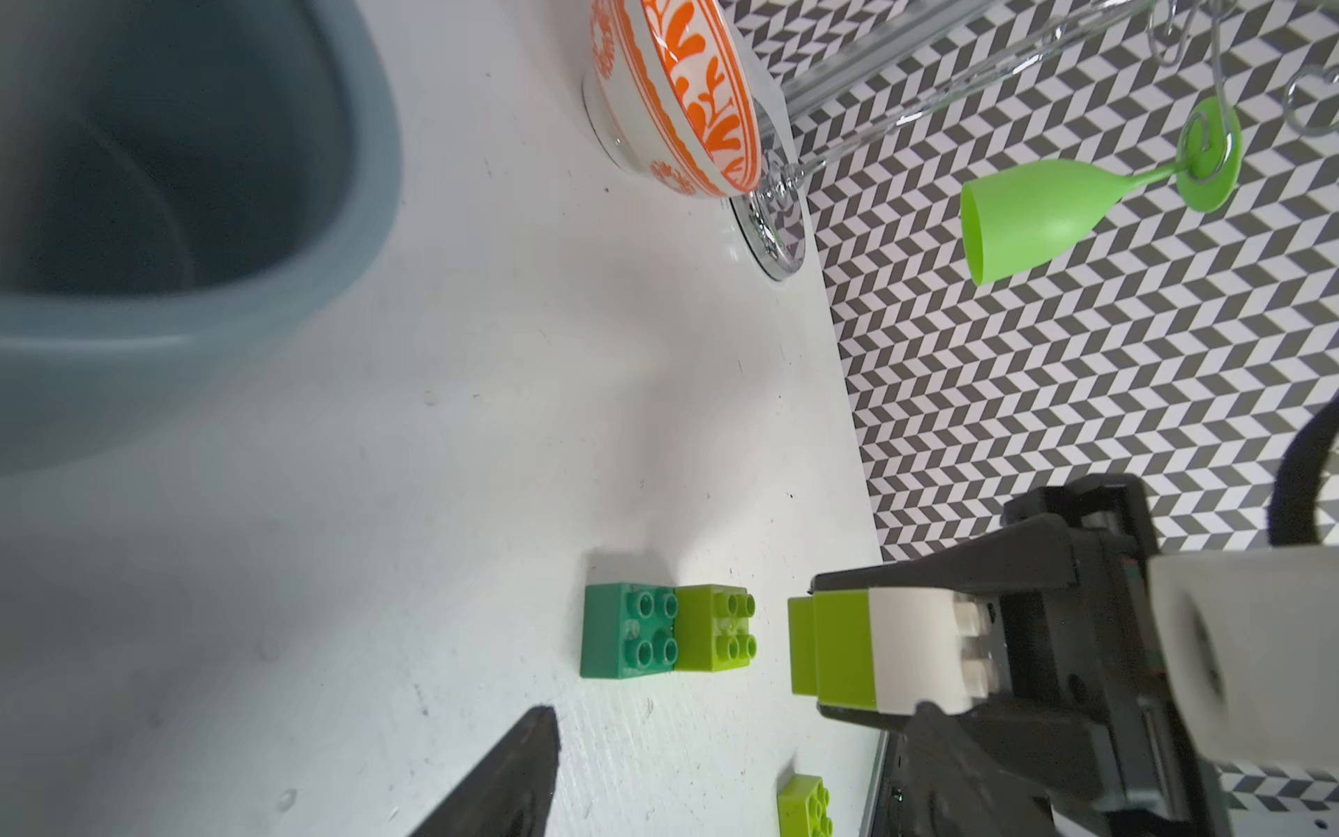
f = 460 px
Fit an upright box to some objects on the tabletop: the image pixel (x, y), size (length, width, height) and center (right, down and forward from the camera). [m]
lime green toy block: [629, 629]; [0.031, 0.030, 0.023]; [-0.017, 0.077, 0.181] m

